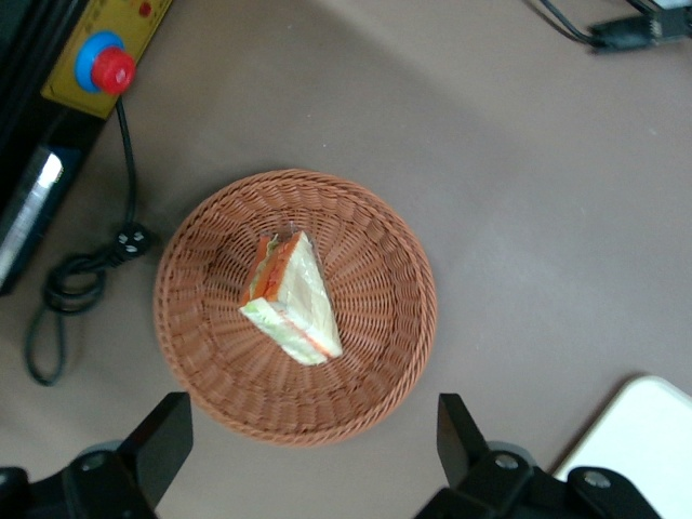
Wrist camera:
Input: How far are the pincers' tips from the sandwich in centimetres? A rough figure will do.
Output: 20
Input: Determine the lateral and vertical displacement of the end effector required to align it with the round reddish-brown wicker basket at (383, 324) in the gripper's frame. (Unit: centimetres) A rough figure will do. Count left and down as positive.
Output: (-5, 7)
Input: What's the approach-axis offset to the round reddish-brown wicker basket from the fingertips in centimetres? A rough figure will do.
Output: 31
